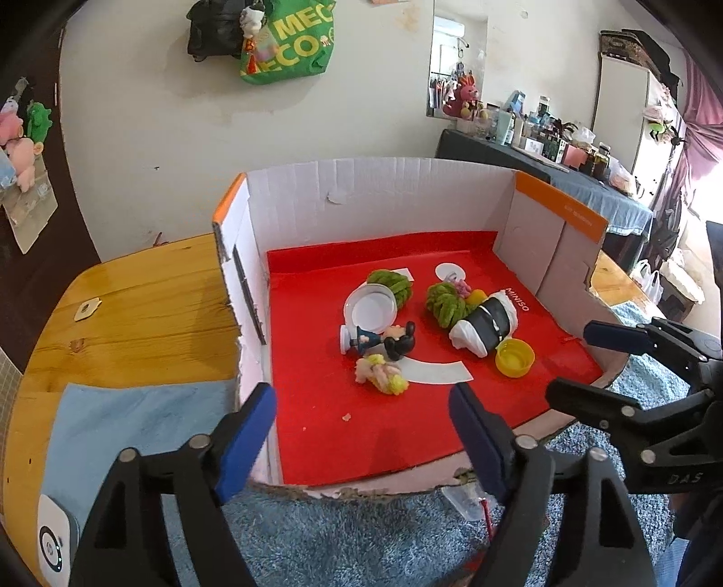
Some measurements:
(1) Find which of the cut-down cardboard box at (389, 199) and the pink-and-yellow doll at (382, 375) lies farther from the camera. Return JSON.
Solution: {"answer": "cut-down cardboard box"}
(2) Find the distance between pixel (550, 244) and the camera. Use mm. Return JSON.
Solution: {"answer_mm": 225}
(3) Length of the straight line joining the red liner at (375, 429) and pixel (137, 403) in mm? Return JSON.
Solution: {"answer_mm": 184}
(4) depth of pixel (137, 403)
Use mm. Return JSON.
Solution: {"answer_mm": 155}
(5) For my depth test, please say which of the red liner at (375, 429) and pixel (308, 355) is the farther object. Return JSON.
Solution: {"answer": "pixel (308, 355)"}
